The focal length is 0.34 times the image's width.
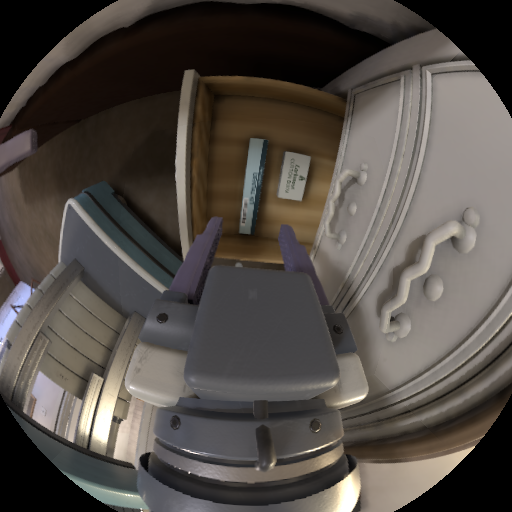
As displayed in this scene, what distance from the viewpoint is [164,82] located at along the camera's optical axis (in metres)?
0.204

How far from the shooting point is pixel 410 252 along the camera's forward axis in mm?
85

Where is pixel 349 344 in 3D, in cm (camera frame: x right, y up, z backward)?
(3.6, -3.4, -5.4)

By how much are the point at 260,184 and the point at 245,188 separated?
27 millimetres

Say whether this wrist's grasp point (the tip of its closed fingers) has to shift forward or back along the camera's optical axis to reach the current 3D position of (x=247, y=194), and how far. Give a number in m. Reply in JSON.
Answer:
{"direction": "forward", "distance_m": 0.129}

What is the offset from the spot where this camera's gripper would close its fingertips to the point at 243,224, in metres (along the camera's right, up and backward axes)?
(-0.019, 0.033, -0.163)

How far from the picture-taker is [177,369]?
1.59 inches

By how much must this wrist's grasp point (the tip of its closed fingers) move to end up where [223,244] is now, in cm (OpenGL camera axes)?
(-5.7, -0.5, -16.3)

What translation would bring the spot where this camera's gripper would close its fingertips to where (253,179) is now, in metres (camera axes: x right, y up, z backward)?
(0.000, 0.104, -0.114)

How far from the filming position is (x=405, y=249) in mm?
89

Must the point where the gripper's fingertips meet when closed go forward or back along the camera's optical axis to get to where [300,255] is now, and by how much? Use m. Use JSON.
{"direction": "back", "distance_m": 0.047}

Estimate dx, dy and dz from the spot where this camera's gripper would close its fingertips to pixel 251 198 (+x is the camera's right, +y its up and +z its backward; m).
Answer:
(-0.003, 0.076, -0.134)

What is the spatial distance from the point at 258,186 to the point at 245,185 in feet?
0.074

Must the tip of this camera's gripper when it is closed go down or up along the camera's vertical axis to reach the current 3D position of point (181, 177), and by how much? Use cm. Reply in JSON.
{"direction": "up", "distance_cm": 7.9}

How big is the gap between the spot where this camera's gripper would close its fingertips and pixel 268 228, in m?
0.198

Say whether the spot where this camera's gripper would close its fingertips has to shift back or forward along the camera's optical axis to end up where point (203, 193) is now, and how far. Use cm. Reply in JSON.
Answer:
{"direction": "forward", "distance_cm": 12.2}

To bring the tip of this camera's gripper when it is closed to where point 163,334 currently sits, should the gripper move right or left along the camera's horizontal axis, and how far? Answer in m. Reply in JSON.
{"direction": "left", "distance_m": 0.027}

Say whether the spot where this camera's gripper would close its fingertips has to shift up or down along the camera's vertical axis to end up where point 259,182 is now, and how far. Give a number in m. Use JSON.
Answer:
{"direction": "up", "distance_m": 0.100}

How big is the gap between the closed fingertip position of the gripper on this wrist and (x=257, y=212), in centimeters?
16.0

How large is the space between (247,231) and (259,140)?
0.171 meters
